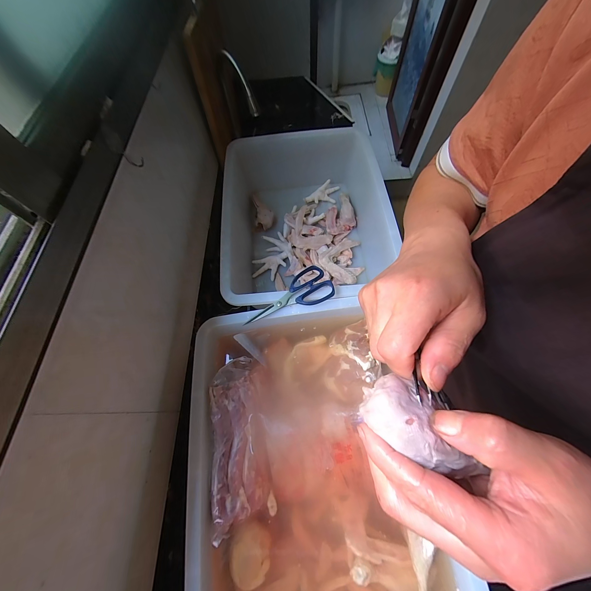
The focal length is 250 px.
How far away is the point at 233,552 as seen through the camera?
14.75 inches

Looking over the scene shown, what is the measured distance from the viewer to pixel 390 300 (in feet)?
0.563

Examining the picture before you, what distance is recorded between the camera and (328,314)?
1.639 ft

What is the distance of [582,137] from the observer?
0.518 feet

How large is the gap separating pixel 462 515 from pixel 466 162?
302 millimetres

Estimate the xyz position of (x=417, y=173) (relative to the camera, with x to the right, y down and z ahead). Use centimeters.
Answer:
(63.5, -63.3, 130.7)

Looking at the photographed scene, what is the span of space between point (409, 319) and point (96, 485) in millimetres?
372

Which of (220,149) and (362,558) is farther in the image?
(220,149)

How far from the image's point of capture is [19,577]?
21.1cm

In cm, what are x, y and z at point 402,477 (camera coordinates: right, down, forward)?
(5.7, 9.6, 13.3)

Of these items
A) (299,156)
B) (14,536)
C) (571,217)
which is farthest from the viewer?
(299,156)

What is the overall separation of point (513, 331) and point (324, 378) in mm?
343

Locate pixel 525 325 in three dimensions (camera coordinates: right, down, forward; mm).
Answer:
(180, 24, 196)

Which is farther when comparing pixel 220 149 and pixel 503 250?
pixel 220 149

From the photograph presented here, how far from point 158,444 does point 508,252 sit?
518 mm

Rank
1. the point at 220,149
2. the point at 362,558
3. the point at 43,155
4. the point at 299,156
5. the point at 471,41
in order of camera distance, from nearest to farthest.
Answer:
the point at 43,155 → the point at 362,558 → the point at 299,156 → the point at 471,41 → the point at 220,149

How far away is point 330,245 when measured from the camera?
25.99 inches

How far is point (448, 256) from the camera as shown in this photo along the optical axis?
0.181m

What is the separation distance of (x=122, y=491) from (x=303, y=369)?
31.5 cm

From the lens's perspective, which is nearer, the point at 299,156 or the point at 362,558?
the point at 362,558

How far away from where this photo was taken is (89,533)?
271mm

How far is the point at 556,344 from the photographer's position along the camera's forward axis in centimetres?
18.4

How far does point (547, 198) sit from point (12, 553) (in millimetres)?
495
